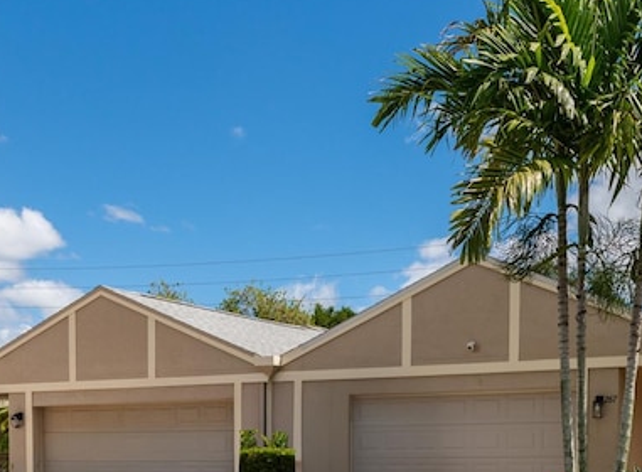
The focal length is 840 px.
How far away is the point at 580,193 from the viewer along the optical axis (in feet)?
29.9

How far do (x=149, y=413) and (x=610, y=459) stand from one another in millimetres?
9092

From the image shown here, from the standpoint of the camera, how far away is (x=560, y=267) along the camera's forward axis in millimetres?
9100

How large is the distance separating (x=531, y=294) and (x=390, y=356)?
2.69m

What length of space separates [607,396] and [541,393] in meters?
1.11

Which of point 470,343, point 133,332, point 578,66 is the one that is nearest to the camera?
point 578,66

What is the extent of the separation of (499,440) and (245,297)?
2699cm

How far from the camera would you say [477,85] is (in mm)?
8675

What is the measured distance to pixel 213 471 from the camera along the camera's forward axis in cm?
1611

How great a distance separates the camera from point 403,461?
14.3m

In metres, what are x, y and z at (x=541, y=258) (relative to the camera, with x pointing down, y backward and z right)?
(0.27, -9.77, 2.59)

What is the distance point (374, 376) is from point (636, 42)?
24.7 feet

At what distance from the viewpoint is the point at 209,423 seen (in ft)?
53.5

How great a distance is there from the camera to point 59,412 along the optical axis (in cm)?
1788

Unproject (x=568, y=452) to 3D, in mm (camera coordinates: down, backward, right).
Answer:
(2263, -8577, 2591)

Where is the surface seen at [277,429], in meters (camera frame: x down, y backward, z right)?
(3.54, -15.29, -0.81)

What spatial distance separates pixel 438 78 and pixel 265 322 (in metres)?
12.7

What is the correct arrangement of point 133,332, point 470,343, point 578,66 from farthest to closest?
point 133,332
point 470,343
point 578,66

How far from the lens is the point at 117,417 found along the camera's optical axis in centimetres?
1726

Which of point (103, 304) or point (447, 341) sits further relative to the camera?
point (103, 304)

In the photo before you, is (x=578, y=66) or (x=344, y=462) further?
(x=344, y=462)

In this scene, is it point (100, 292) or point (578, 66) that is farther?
point (100, 292)

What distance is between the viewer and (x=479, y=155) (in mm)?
9551
